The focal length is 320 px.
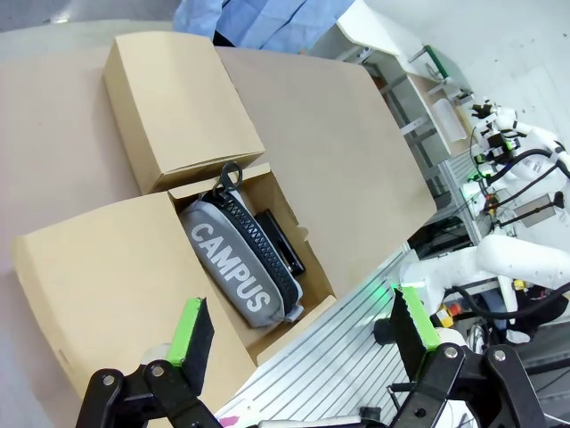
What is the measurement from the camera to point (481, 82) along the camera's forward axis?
8.228ft

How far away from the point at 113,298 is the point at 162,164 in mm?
177

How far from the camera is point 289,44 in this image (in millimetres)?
849

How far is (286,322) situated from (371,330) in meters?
0.48

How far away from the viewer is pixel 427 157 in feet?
9.48

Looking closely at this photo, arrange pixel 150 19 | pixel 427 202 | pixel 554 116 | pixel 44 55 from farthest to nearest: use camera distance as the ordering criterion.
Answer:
pixel 554 116 > pixel 150 19 > pixel 427 202 > pixel 44 55

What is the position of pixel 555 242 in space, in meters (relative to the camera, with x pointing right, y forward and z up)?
(2.586, 2.309, -0.231)

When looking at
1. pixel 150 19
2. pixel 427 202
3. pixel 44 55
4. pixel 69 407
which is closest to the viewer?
pixel 69 407

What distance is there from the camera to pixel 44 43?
1096 millimetres

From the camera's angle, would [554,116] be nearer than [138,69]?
No

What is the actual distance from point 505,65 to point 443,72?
4.525 ft

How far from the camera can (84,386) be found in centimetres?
21.1

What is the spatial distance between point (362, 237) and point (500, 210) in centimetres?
190.0

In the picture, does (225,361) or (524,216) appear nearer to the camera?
(225,361)

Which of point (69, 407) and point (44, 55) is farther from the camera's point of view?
point (44, 55)

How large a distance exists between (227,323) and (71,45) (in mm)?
1640

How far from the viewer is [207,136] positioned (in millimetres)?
432

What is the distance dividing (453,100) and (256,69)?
1.98m

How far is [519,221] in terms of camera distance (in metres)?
2.14

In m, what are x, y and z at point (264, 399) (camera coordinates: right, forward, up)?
(-0.043, 0.592, -0.369)

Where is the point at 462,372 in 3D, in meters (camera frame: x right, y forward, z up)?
(0.058, 0.086, -0.050)

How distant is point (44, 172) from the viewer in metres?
0.35

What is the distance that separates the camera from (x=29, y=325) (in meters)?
0.29
